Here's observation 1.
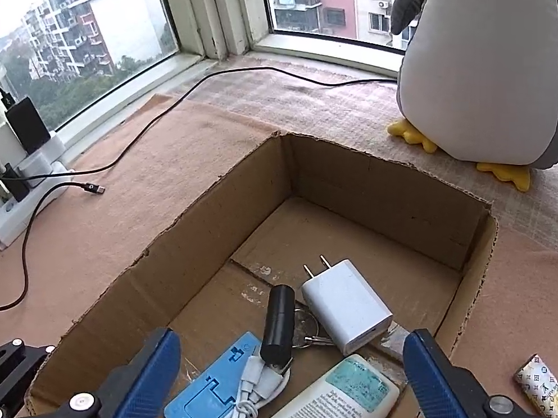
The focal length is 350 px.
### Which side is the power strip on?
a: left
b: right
a

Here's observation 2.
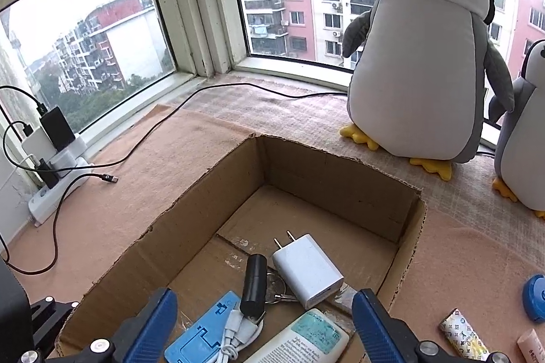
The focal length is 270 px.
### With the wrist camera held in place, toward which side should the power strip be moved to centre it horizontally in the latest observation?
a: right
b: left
a

